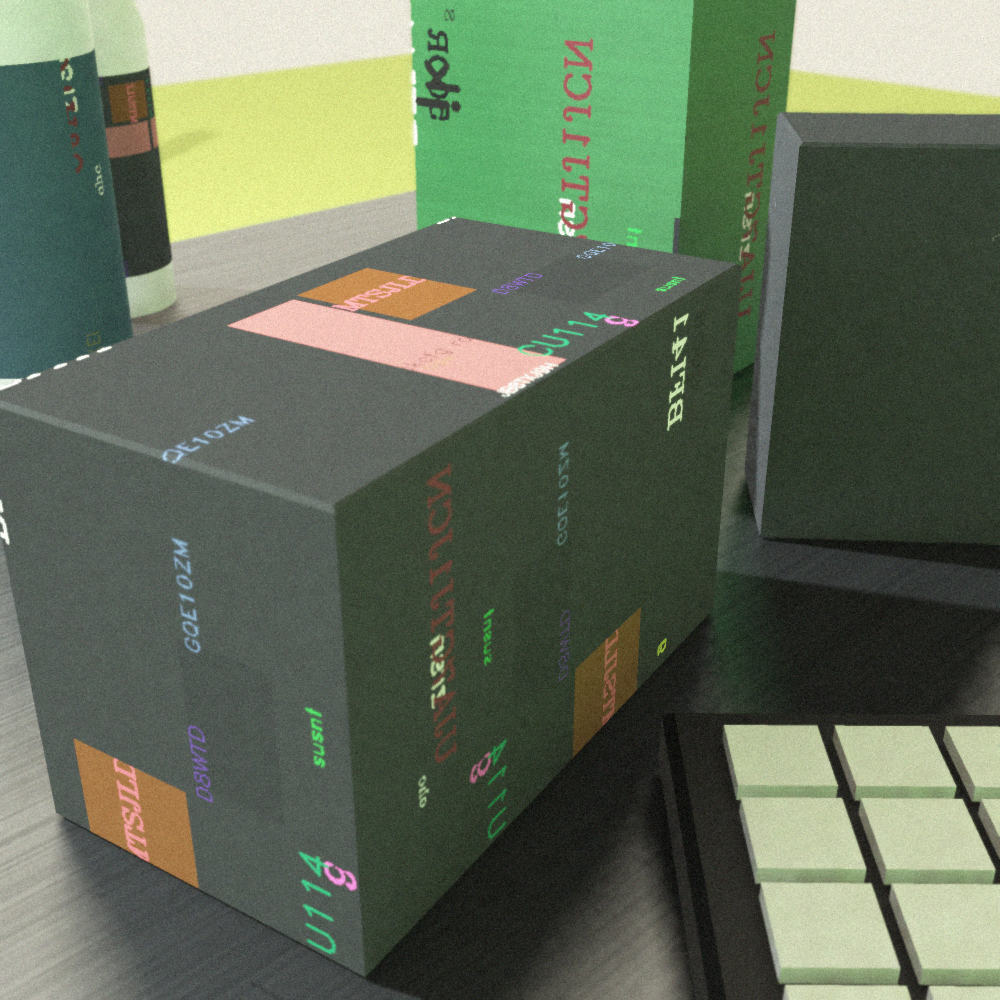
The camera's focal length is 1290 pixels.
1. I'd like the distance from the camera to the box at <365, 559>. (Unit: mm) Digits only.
166
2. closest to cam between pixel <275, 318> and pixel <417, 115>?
pixel <275, 318>
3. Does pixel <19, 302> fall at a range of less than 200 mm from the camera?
no
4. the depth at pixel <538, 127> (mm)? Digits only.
379
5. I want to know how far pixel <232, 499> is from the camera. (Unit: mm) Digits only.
168
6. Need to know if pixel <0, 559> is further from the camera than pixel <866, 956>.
yes
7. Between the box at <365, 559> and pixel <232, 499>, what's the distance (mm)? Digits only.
19
